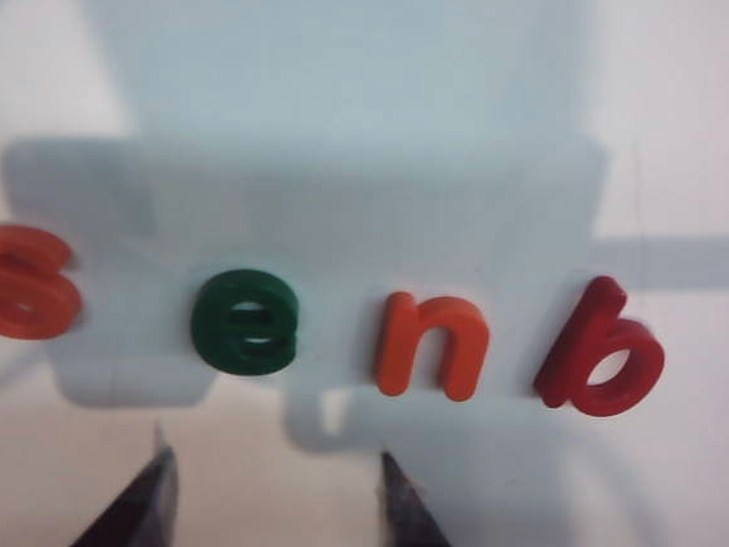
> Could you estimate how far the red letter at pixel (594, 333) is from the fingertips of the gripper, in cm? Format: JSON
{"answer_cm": 7.3}
